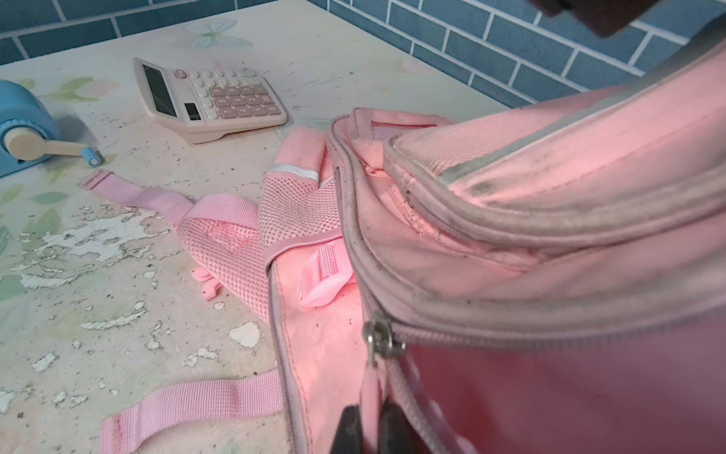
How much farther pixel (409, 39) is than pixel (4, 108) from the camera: 303 mm.
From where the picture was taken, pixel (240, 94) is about 416 mm away.
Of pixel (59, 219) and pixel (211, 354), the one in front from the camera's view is pixel (211, 354).
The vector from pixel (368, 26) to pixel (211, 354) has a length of 613 mm.
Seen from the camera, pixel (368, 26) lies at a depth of 650 mm.
